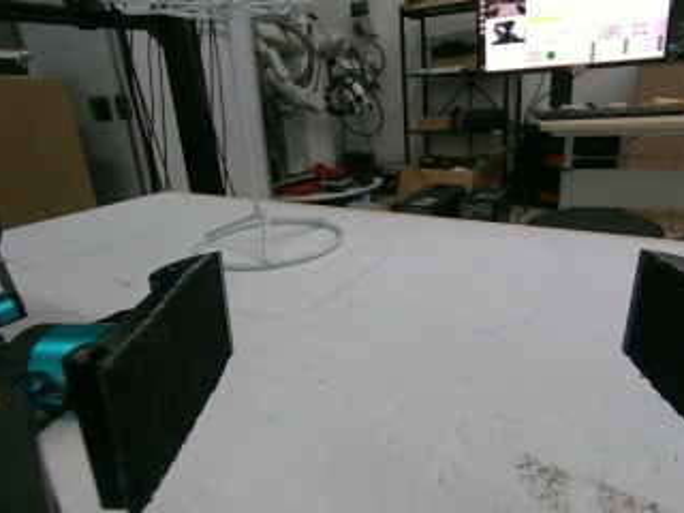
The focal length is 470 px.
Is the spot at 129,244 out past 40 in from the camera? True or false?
false

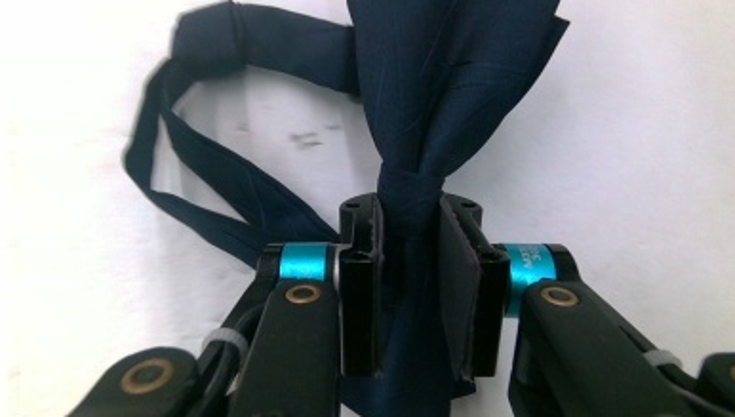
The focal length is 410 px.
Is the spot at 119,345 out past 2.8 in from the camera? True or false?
true

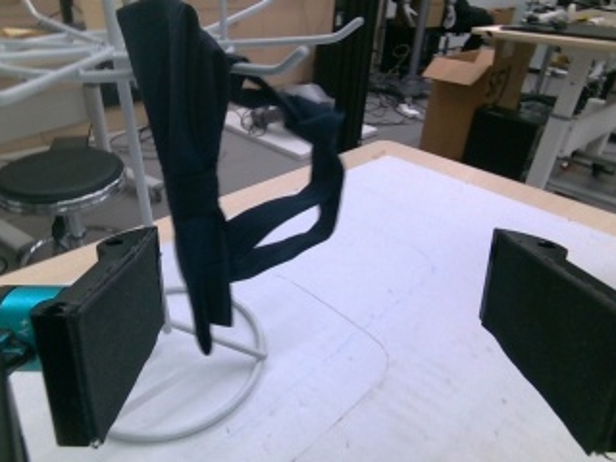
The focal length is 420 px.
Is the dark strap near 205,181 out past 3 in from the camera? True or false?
true

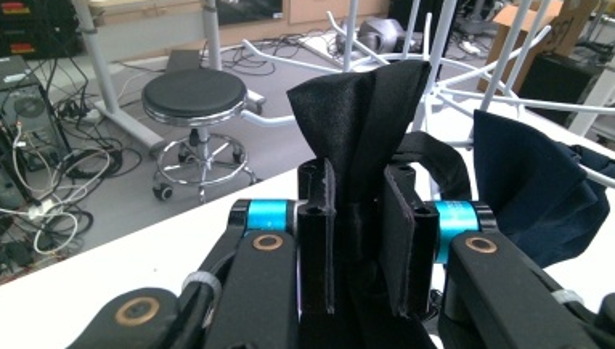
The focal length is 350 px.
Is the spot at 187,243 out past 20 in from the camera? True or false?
false

